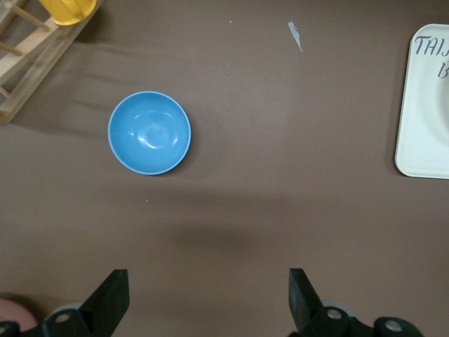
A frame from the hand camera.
### Where would you grab the blue bowl near (149, 129), its right or left side, to pull it out toward the nearest side edge of the image?
left

### To push the yellow mug off the farther of the photo's left and right edges, which side of it do I poke, right or left?
left

### Suppose a half-photo thumbnail must include the yellow mug. Which half, right or left, should it show?
left

### Swinging the camera to the right, is the blue bowl near (149, 129) lost from view later or earlier than the middle of the current shot?
earlier

